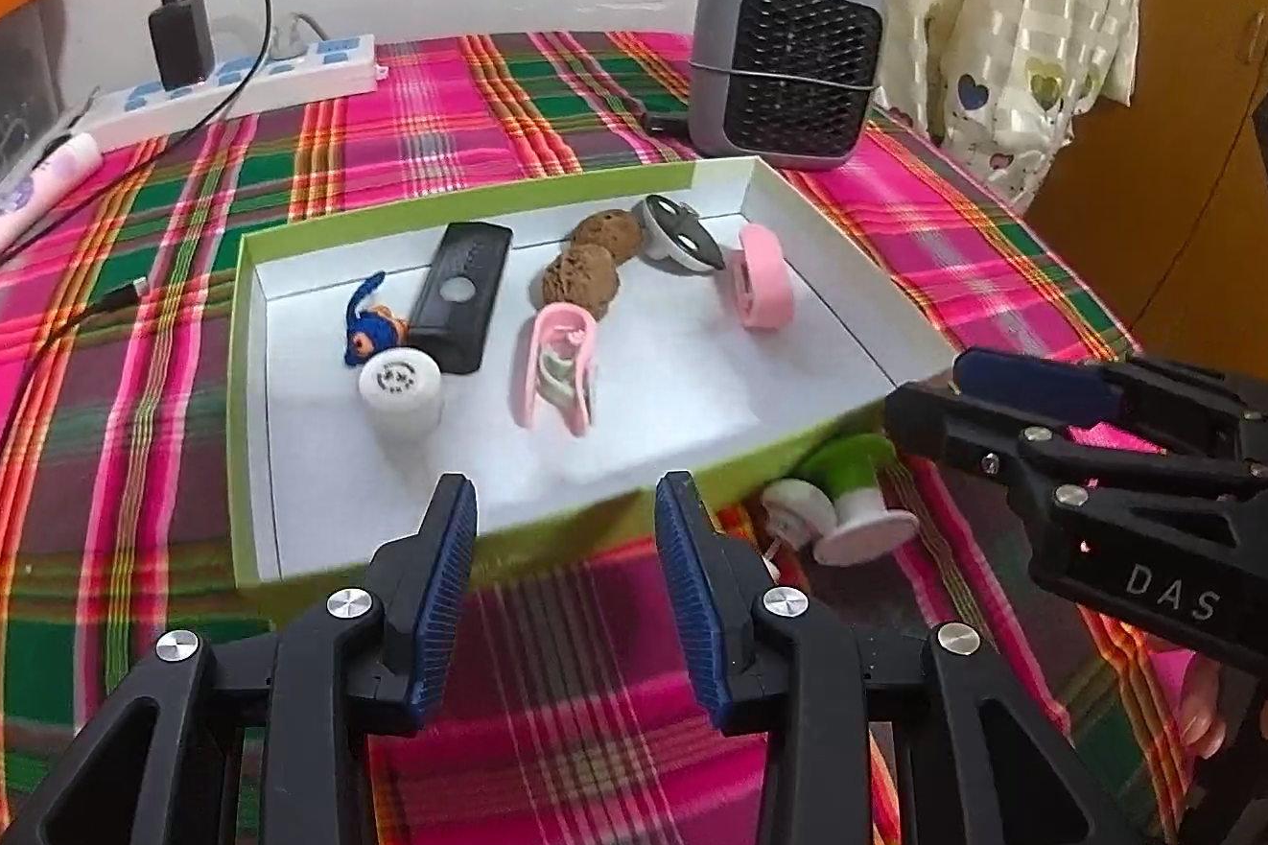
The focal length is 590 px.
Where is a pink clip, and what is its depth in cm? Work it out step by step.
Location: (561, 356)
Edge pixels: (527, 367), (591, 370)
Size in pixels = √((591 - 527)² + (370 - 367)²) = 64 px
Actual size ≈ 2.2 cm
Depth = focal length × actual size / size in pixels = 590 × 2.2 / 64 = 20.3 cm
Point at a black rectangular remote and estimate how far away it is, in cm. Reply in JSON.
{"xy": [449, 321], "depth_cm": 19.7}
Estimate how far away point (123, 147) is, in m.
0.337
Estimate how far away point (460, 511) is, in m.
0.106
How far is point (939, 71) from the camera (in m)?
0.617
